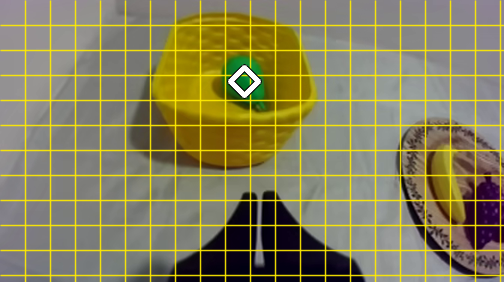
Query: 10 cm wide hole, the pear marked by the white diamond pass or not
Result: yes
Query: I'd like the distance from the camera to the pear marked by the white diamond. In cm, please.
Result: 43.4
